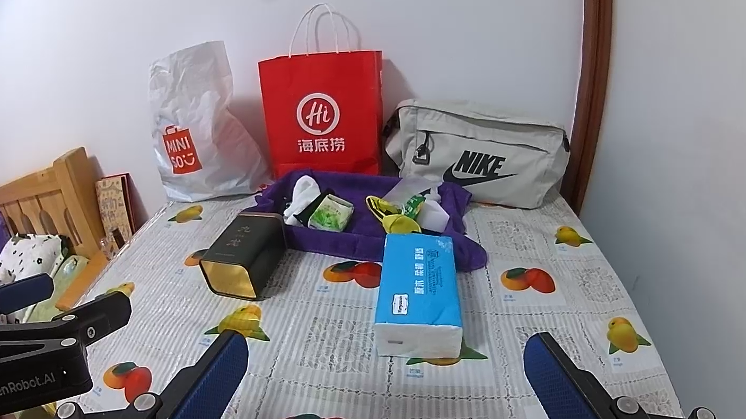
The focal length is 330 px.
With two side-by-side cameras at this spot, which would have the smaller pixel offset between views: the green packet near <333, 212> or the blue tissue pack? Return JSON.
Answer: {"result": "the green packet"}
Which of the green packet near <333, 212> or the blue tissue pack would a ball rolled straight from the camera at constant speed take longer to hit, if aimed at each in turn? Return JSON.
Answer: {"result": "the green packet"}
